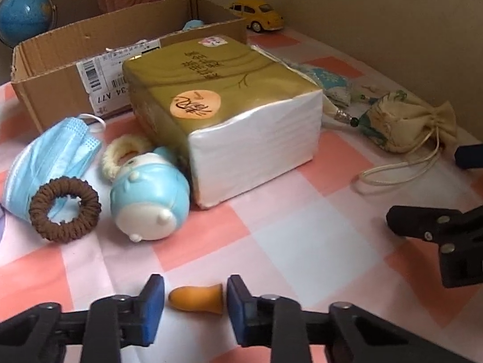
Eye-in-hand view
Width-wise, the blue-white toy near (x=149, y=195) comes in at 0.046 m.
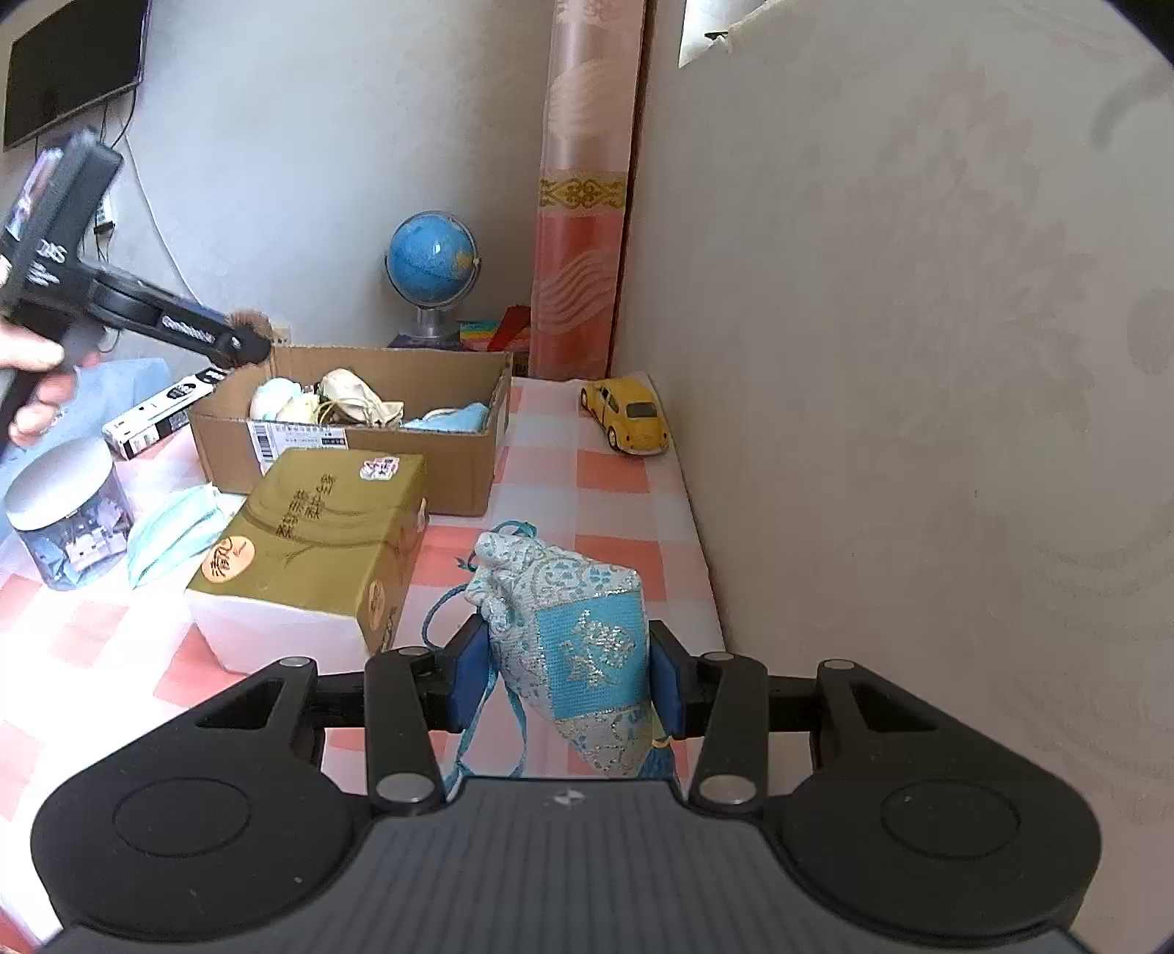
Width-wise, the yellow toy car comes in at 0.051 m.
